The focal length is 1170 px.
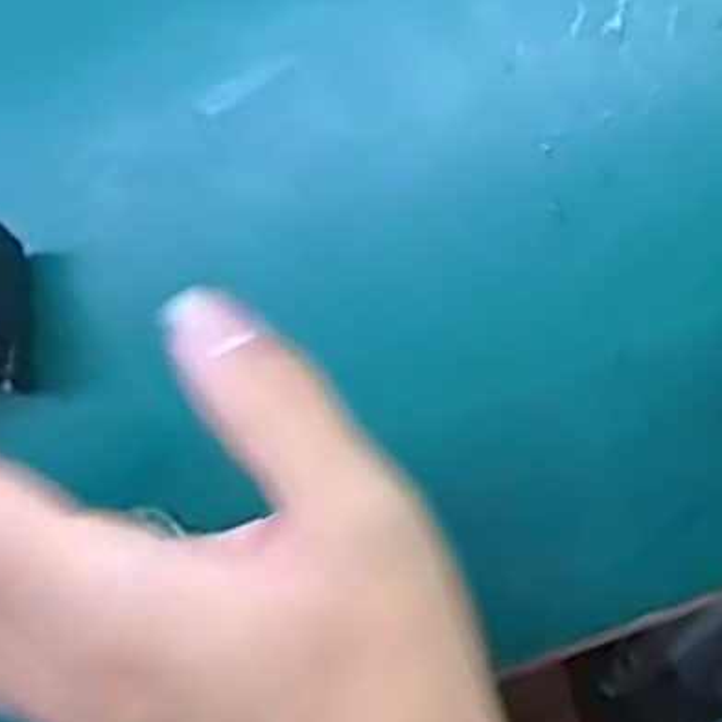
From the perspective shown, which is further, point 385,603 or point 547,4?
point 547,4

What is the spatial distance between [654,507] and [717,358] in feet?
0.146

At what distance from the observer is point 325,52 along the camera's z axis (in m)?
0.338

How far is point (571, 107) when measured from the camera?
12.88 inches

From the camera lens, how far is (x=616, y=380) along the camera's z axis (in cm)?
32.1

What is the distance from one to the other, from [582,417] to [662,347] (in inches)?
1.17

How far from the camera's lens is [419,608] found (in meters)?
0.234

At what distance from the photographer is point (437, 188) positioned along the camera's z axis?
33.0 cm

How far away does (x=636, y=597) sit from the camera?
1.051 feet

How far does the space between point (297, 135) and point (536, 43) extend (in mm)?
75

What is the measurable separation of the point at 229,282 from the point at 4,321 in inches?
2.35

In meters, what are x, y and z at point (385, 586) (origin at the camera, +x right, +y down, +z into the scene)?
(0.005, 0.042, 0.230)

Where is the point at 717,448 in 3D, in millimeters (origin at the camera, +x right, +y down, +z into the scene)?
(100, 25, 324)

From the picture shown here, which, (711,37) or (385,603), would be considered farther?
(711,37)

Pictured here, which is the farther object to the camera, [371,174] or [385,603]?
[371,174]

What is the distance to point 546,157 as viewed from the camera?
32.7 centimetres

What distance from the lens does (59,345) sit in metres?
0.347

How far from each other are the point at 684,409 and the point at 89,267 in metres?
0.173

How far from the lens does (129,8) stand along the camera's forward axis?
35.5 centimetres

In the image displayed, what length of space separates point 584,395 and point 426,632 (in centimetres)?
10.8

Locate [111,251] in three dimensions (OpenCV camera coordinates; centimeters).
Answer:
(-7.0, -3.2, 34.7)
